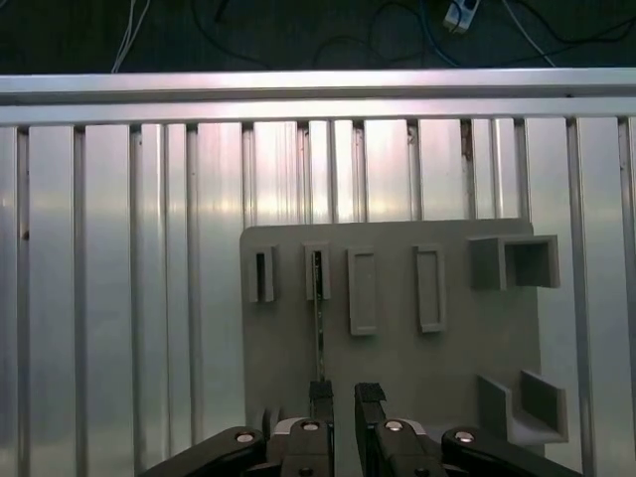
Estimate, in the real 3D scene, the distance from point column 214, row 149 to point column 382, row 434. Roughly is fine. ~23 cm.
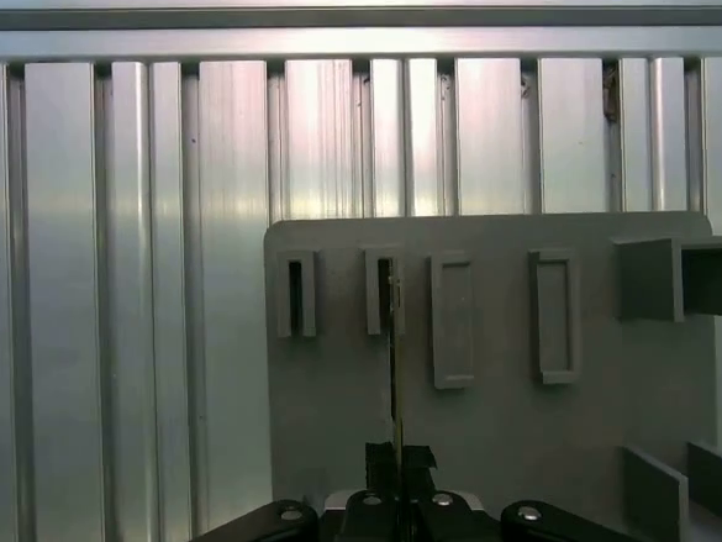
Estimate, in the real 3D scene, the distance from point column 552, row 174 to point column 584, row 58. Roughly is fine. ~6 cm.
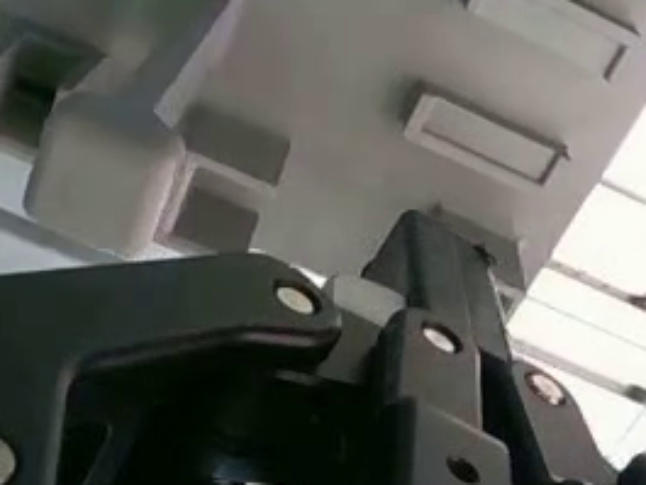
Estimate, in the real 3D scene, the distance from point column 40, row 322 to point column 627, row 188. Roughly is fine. ~30 cm.
